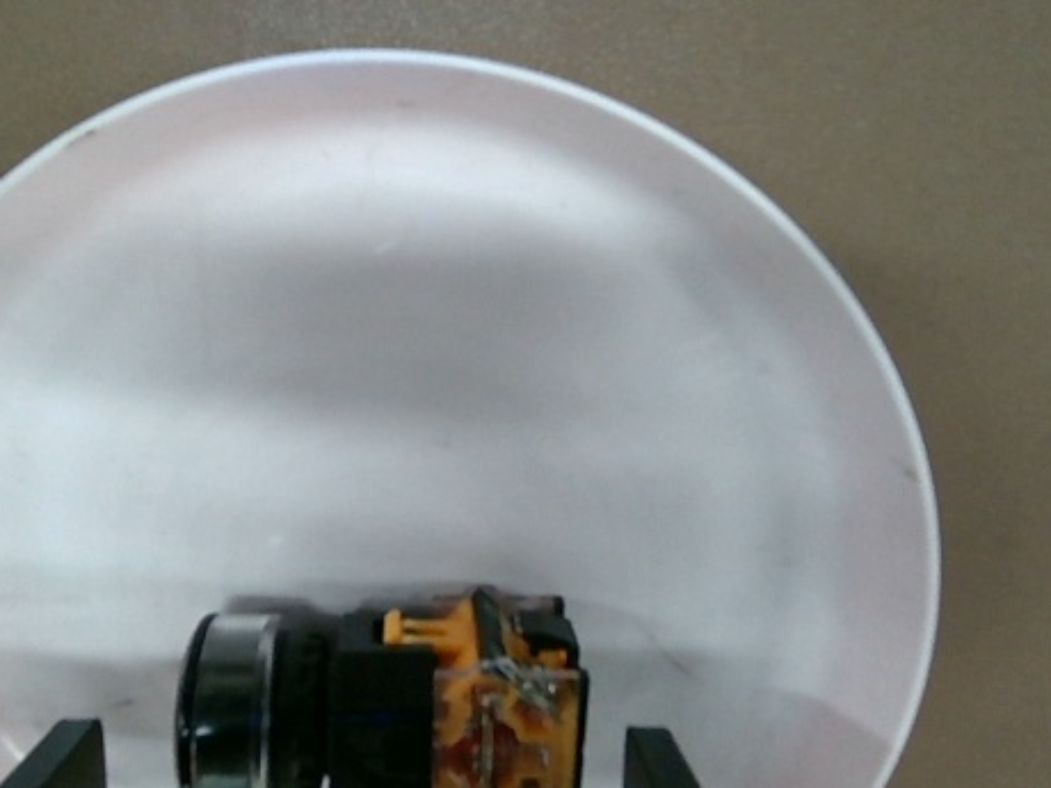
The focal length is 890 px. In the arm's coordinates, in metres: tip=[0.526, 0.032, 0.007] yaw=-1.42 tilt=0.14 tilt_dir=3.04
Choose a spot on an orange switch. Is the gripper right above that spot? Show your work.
Orange switch: pixel (462, 754)
Spot straight below the gripper: (372, 747)
Error right in the picture ≈ 0.017 m
Error up in the picture ≈ 0.010 m
Picture right, in the arm's axes = (cos(yaw), sin(yaw)) = (cos(-1.42), sin(-1.42)) = (0.150, -0.989)
Picture up, in the arm's axes = (-sin(yaw), cos(yaw)) = (0.989, 0.150)
Move = error right * picture right + error up * picture up = 0.017 * (0.150, -0.989) + 0.010 * (0.989, 0.150) = (0.012, -0.015) m
New position = tip + move = (0.526, 0.032) + (0.012, -0.015) = (0.538, 0.017) m
Distance to move = sqrt(0.012^2 + (-0.015)^2) = 0.019 m
Lined up (within 0.02 m)? 0.019 < 0.02, so yes
